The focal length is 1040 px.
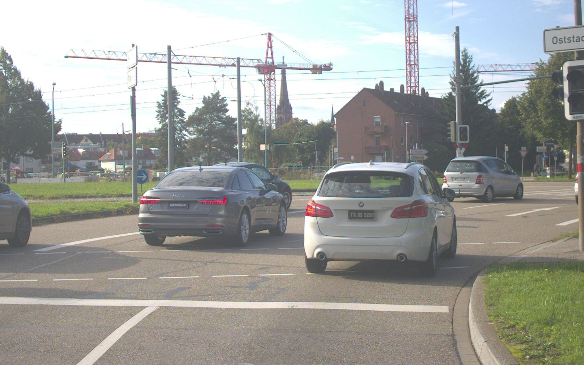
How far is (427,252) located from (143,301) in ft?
12.7

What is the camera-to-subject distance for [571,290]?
11.1 metres

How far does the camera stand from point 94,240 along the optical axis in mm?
20187

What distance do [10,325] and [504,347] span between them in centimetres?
462

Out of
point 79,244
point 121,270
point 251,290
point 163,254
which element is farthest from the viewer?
point 79,244

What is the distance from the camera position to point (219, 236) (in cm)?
1771

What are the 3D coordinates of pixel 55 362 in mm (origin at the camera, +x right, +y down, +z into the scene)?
(-1837, 1427, 8151)

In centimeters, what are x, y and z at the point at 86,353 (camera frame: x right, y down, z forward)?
(-164, 140, 841)

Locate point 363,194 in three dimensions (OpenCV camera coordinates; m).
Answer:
(0.95, 0.20, 13.42)

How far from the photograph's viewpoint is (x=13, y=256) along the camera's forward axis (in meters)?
16.9

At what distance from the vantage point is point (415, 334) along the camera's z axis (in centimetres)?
960

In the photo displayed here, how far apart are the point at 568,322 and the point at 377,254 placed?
15.4ft

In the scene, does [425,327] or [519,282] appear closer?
[425,327]

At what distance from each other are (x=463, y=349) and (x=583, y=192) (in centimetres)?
2440

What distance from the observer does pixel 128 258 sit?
54.9ft

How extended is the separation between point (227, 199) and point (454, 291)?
6002 millimetres

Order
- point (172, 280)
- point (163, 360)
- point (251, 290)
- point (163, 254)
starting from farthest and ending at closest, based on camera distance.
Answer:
point (163, 254) → point (172, 280) → point (251, 290) → point (163, 360)

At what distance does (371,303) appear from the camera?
11541 millimetres

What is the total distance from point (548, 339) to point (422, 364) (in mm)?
995

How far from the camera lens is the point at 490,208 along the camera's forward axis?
31.2 m

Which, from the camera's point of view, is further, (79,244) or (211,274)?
(79,244)

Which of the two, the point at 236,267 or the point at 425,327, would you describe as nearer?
the point at 425,327

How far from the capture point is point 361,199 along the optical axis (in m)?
13.5
